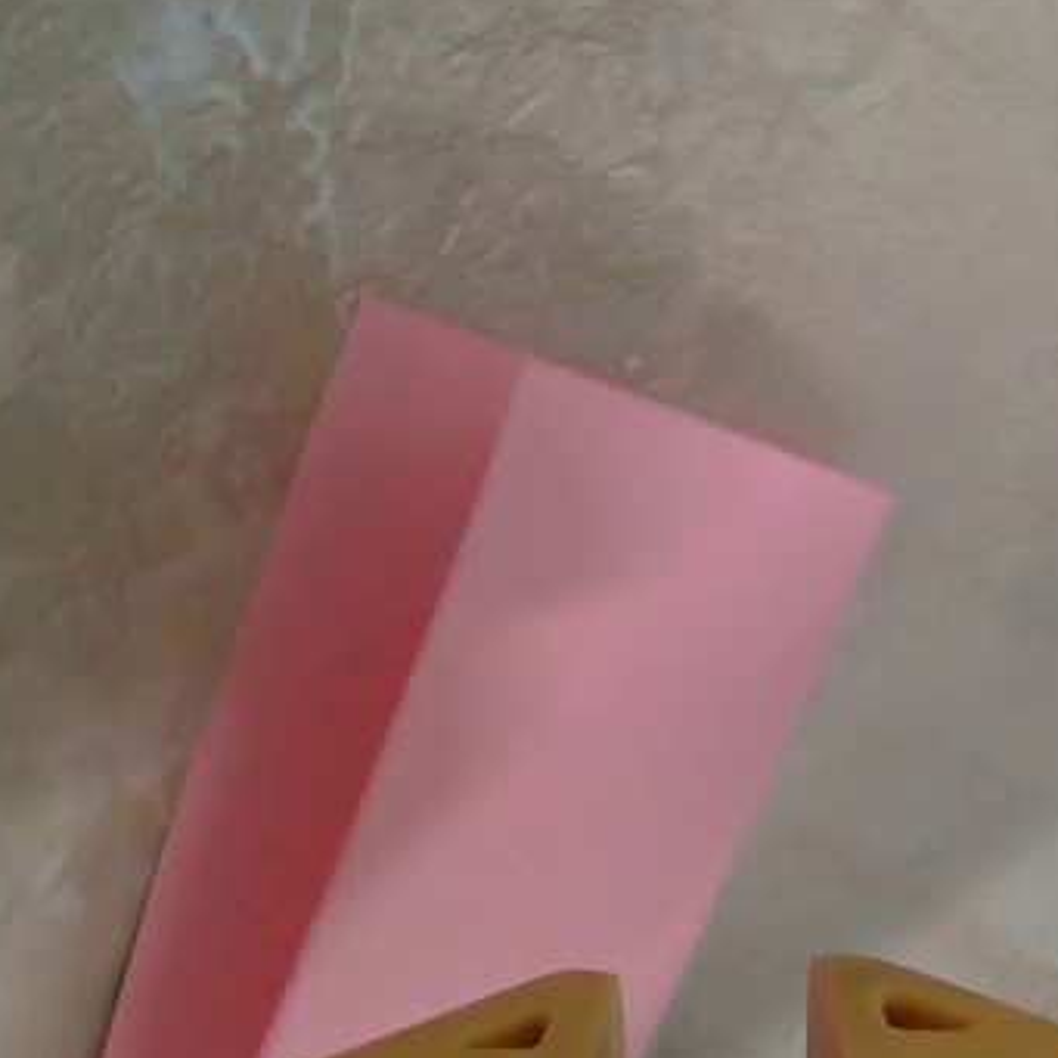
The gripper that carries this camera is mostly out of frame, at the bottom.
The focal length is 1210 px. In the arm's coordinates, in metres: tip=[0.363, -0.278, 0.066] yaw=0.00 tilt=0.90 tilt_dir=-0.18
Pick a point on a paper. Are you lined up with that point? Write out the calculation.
Paper: pixel (553, 733)
Spot straight below the gripper: (440, 825)
Offset right in the picture ≈ 0.014 m
Offset up in the picture ≈ 0.002 m
Picture right, in the arm's axes = (cos(yaw), sin(yaw)) = (cos(0.00), sin(0.00)) = (1.000, 0.000)
Picture up, in the arm's axes = (-sin(yaw), cos(yaw)) = (0.000, 1.000)
Move = offset right × picture right + offset up × picture up = 0.014 × (1.000, 0.000) + 0.002 × (0.000, 1.000) = (0.014, 0.002) m
Goal = tip + move = (0.363, -0.278) + (0.014, 0.002) = (0.377, -0.276) m
Distance to move = √(0.014² + 0.002²) = 0.014 m
Lined up (within 0.02 m)? 0.014 < 0.02, so yes
